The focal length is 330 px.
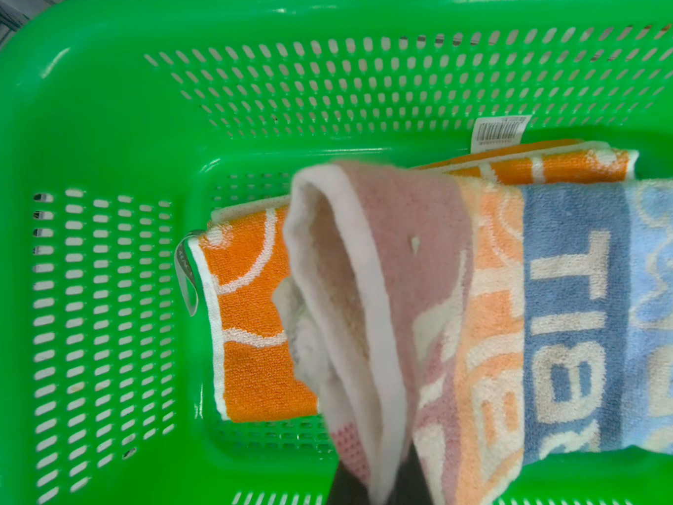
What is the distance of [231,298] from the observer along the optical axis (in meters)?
0.200

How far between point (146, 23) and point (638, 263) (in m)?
0.235

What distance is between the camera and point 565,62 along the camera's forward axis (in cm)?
13.3

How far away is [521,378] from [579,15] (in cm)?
14.7

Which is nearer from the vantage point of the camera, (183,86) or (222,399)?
(183,86)

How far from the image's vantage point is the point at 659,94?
144mm

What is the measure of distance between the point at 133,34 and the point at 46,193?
0.075m

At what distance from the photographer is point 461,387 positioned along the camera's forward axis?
0.141 m

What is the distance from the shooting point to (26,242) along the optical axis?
158 millimetres

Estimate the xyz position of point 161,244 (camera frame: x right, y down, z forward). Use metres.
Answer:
(-0.103, -0.005, 0.216)

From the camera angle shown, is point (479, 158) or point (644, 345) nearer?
point (644, 345)

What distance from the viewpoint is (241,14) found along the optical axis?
0.433 feet

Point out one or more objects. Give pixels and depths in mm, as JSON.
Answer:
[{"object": "lettered towel", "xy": [573, 318], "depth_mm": 149}, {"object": "orange flower towel", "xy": [249, 318], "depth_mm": 199}]

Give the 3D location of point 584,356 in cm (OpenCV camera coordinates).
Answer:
(12.1, 4.7, 14.8)

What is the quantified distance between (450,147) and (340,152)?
7.0 centimetres

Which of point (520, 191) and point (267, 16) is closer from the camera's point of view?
point (267, 16)

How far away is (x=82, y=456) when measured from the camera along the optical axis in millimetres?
178

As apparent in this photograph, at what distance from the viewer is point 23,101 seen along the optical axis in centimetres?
14.9
